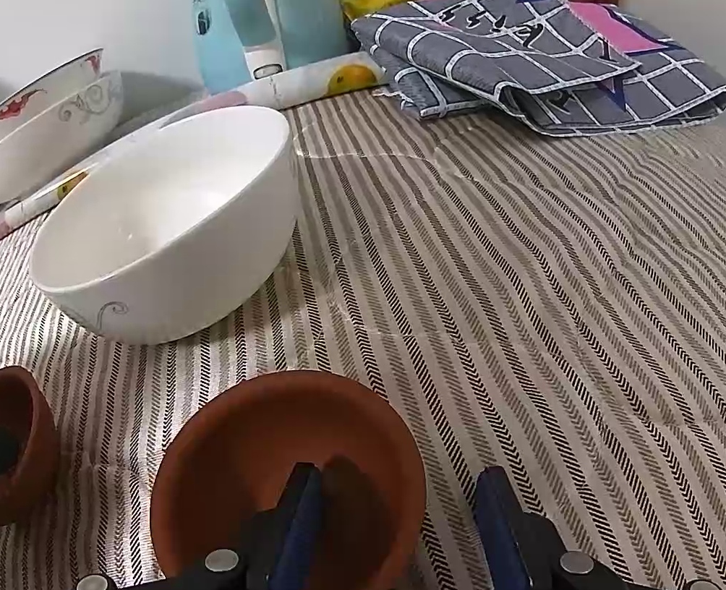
<question>How far is the checked grey cloth at 543,60 from point 685,570?
(1) 298 millimetres
(2) 149 millimetres</question>
<answer>1</answer>
<question>How far is point 385,206 from point 435,179?
(1) 34 millimetres
(2) 20 millimetres</question>
<answer>1</answer>
<question>How far is point 452,95 from point 165,518?
(1) 469 millimetres
(2) 283 millimetres
(3) 775 millimetres</question>
<answer>2</answer>
<question>How far is point 265,536 from point 256,302?
(1) 64 millimetres
(2) 122 millimetres
(3) 234 millimetres</question>
<answer>2</answer>
<question>Which has the lower depth value, point 256,302 or point 435,179?
(1) point 435,179
(2) point 256,302</question>
<answer>2</answer>
<question>the depth at the checked grey cloth at 543,60?
(1) 168 millimetres
(2) 257 millimetres
(3) 110 millimetres
(4) 72 millimetres</question>
<answer>2</answer>
